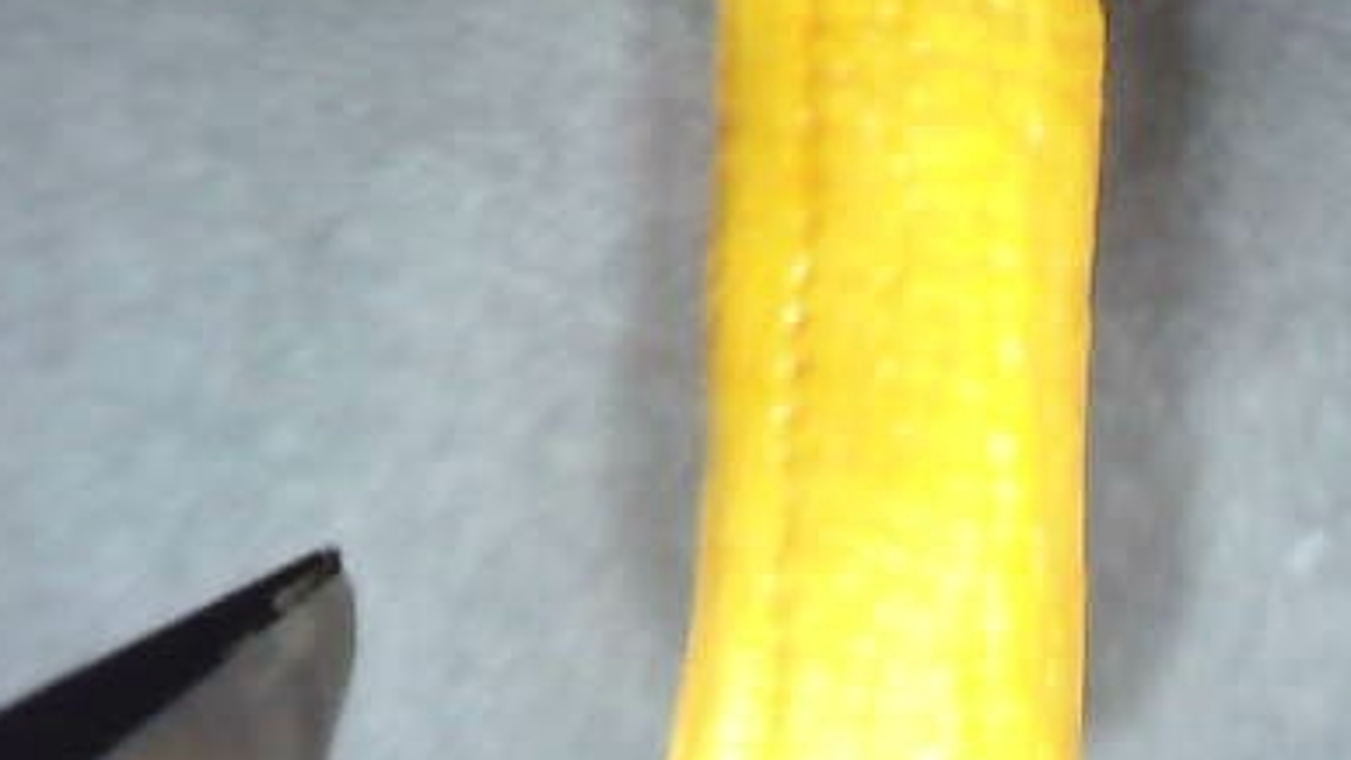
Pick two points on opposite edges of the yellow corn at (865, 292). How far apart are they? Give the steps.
True size: about 3.5 cm
Opposite edges: (712, 283), (1086, 307)
Apparent size = sqrt((1086 - 712)^2 + (307 - 283)^2) = 375 px
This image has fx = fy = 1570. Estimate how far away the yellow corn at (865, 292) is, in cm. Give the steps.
Distance from the camera = focal length * true size / apparent size = 1570 * 3.5 / 375 = 14.7 cm
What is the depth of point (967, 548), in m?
0.139
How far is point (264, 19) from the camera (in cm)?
17.8
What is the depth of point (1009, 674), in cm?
14.0
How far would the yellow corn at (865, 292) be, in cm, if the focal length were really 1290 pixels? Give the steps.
Distance from the camera = focal length * true size / apparent size = 1290 * 3.5 / 375 = 12.0 cm
